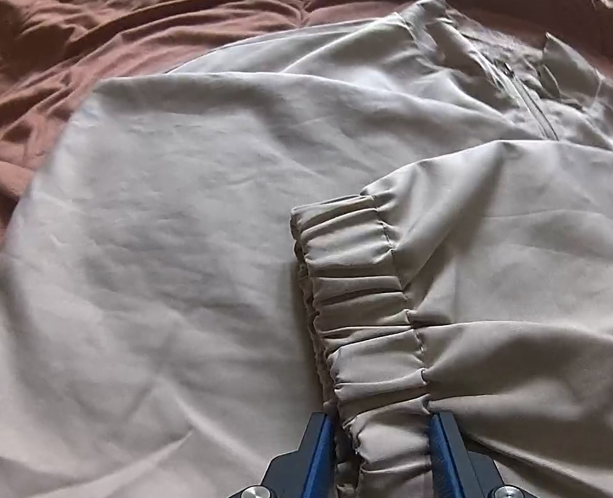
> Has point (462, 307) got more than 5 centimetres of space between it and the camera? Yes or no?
Yes
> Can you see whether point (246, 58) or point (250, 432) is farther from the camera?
Point (246, 58)
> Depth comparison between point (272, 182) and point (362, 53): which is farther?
Point (362, 53)
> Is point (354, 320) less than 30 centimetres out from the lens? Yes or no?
Yes
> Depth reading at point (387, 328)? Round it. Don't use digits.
Eleven centimetres
